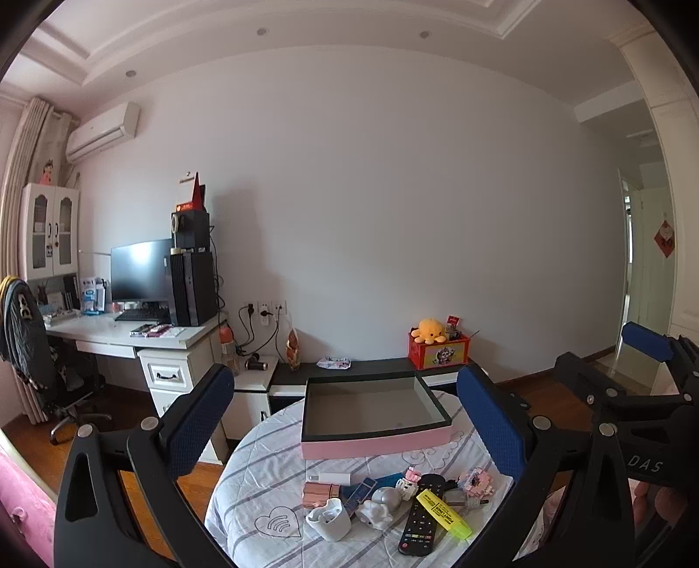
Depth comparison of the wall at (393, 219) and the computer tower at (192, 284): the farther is the wall.
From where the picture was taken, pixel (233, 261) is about 148 cm away.
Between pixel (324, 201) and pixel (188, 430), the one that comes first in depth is pixel (188, 430).
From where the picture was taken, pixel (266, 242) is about 148 cm away.
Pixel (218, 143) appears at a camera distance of 138 cm.
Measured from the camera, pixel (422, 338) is 141 cm away.
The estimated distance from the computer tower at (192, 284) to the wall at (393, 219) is 114 cm.
